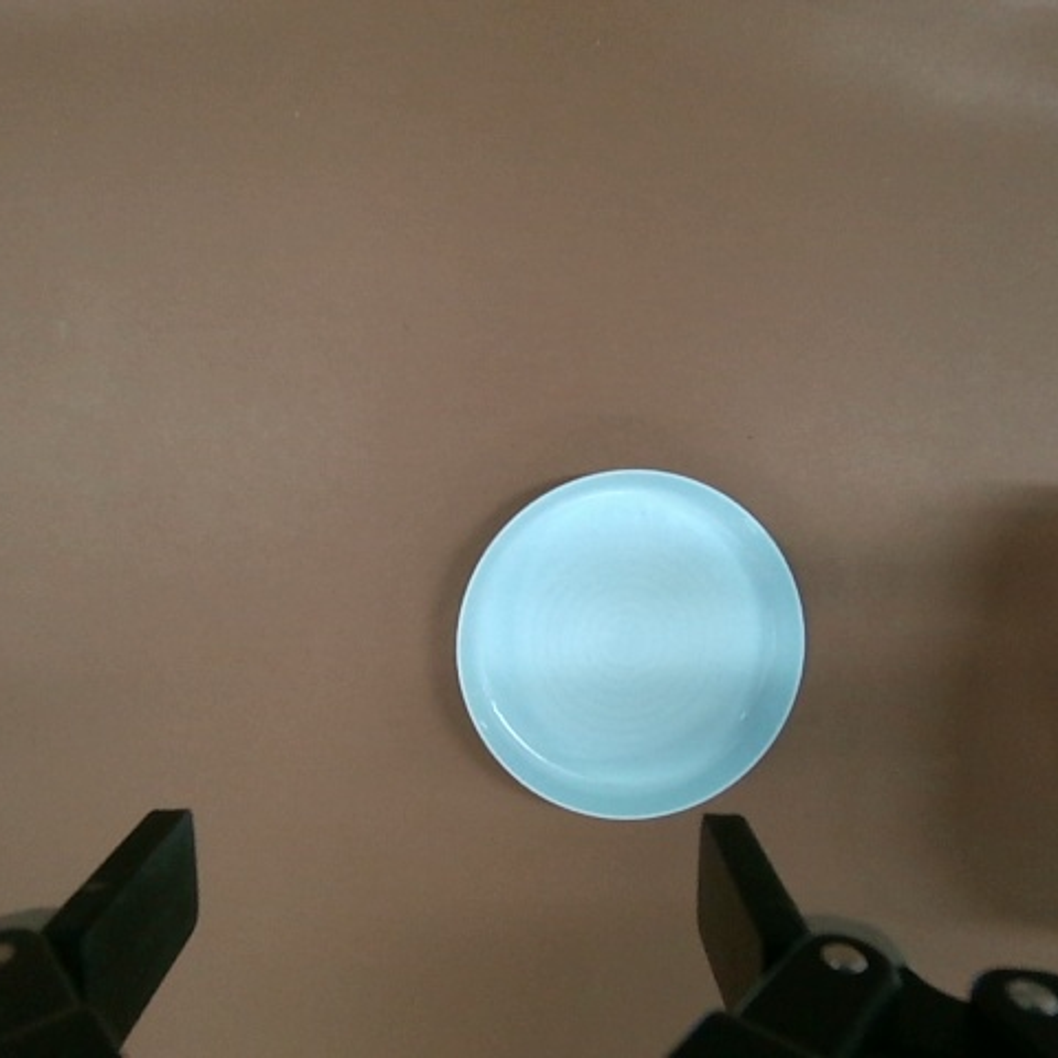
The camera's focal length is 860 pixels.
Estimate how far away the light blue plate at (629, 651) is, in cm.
45.8
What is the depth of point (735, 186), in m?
0.463
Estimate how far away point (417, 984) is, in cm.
46.8
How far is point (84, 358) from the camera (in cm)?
44.3
